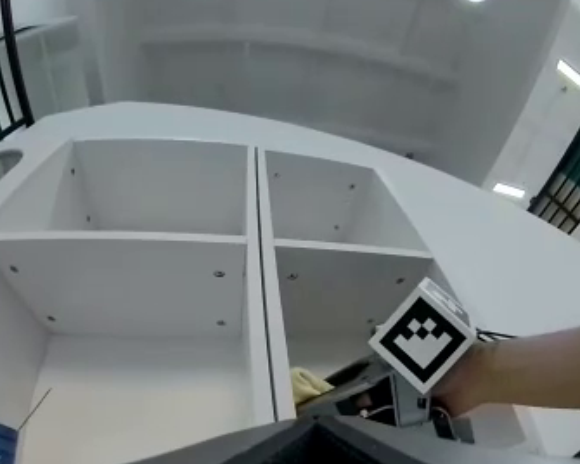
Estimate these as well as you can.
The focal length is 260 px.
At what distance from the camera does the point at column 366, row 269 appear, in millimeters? Approx. 375 mm
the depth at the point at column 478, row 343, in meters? Approx. 0.181 m
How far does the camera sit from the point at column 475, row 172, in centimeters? Approx. 408.8 cm
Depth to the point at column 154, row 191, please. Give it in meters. Approx. 0.582 m
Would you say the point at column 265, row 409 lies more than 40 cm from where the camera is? No
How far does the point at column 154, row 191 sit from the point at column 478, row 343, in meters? Approx. 0.651 m
